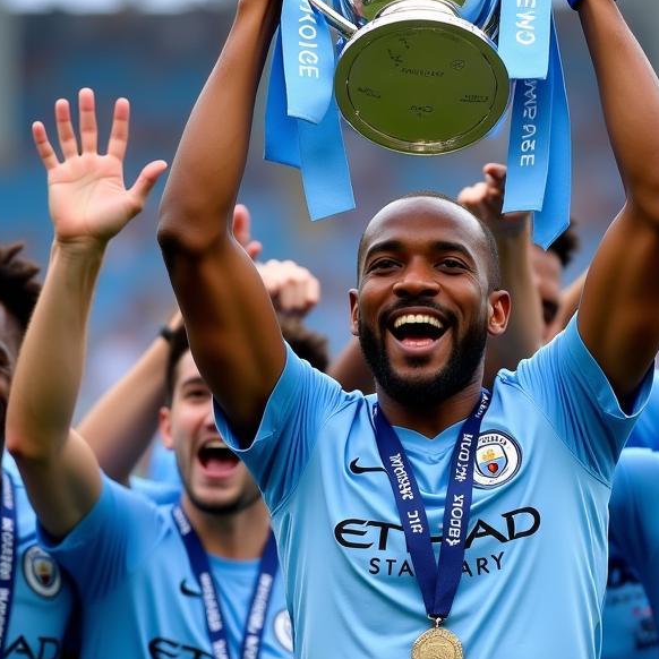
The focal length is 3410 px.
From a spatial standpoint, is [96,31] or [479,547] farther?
[96,31]

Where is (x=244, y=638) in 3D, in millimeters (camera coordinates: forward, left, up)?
(8136, 204, -735)

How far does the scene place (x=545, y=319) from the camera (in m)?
9.88

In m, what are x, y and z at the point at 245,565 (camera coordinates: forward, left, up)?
(8.50, 0.21, -0.59)

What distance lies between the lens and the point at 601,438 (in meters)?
6.56

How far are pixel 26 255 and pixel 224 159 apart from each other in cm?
2434

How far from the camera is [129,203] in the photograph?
305 inches

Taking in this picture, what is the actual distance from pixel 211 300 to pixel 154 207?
26.3 meters

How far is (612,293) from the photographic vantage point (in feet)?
20.8

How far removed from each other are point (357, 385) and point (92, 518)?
145 cm

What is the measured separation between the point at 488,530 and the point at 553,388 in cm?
45

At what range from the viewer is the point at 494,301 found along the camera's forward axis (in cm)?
710

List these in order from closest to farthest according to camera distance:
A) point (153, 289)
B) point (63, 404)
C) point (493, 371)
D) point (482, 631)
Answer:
point (482, 631) < point (63, 404) < point (493, 371) < point (153, 289)

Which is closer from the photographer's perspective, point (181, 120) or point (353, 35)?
point (353, 35)

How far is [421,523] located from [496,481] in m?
0.22

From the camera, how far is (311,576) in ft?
20.8

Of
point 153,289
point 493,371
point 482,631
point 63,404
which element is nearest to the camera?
point 482,631

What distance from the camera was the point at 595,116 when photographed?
38.3 m

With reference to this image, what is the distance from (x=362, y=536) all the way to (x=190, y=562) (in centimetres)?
209

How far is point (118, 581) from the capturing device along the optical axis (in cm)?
826

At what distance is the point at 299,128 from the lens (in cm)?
670

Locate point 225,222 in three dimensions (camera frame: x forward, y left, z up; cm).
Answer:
(640, 19, 20)

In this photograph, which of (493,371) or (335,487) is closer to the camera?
(335,487)
